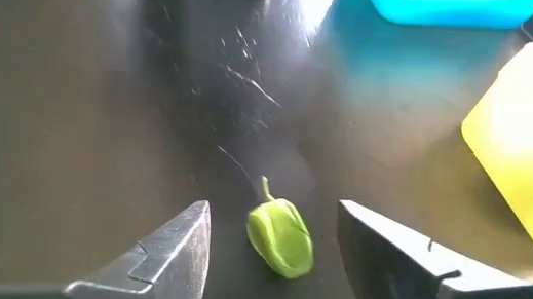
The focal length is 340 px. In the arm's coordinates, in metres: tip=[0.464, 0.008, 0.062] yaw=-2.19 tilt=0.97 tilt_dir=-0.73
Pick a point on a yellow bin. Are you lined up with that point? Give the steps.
Yellow bin: at (516, 124)
Going straight down, the gripper lands at: (245, 272)
Error right in the picture: about 0.161 m
Error up in the picture: about 0.085 m
Picture right, in the arm's axes = (cos(yaw), sin(yaw)) = (cos(-2.19), sin(-2.19)) = (-0.580, -0.814)
Picture up, in the arm's axes = (-sin(yaw), cos(yaw)) = (0.814, -0.580)
Move = error right * picture right + error up * picture up = 0.161 * (-0.580, -0.814) + 0.085 * (0.814, -0.580) = (-0.024, -0.180) m
Goal = tip + move = (0.464, 0.008) + (-0.024, -0.180) = (0.440, -0.172) m
Distance to move = sqrt((-0.024)^2 + (-0.180)^2) = 0.182 m
Lined up (within 0.02 m)? 0.182 >= 0.02, so no
